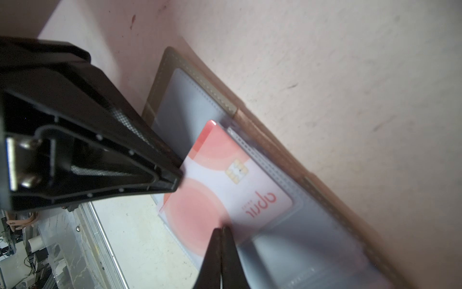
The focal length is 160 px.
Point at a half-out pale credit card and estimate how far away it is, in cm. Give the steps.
Pixel: (227, 192)
Edges: (181, 166), (250, 236)
Apparent size = sqrt((250 - 181)**2 + (236 - 166)**2) = 98 px
Actual size ~ 5.4 cm
Distance from the camera = focal length * actual size / apparent size = 160 * 5.4 / 98 = 8.8 cm
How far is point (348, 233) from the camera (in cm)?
6.3
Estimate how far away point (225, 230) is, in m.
0.088
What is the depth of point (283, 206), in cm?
7.2
